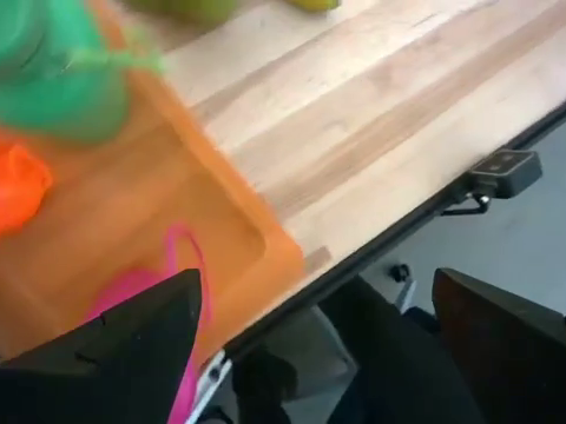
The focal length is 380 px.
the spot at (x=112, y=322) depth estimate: 7 cm
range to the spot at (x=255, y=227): 34 cm
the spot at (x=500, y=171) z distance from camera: 35 cm
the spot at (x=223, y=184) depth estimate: 32 cm
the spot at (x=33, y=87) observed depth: 16 cm
